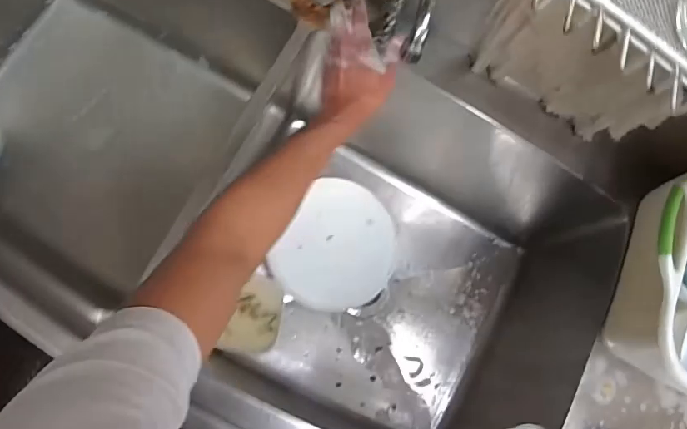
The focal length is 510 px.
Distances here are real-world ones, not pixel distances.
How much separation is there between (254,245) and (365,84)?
0.263m

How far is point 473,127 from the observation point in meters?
1.102

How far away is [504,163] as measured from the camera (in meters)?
1.119

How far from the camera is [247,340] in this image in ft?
3.172

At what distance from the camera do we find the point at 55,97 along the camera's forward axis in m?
0.895

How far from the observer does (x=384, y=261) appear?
1051mm

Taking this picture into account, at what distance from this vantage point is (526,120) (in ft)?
2.630

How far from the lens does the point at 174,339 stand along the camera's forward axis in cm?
29.1

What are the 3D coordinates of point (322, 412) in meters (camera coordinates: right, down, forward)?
(-0.038, 0.398, 0.969)

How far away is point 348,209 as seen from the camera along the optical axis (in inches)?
39.96

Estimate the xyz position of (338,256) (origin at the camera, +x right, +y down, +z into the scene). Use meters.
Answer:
(-0.010, 0.084, 1.022)

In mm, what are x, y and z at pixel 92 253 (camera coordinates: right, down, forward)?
(-478, 83, 897)

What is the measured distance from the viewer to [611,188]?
785mm
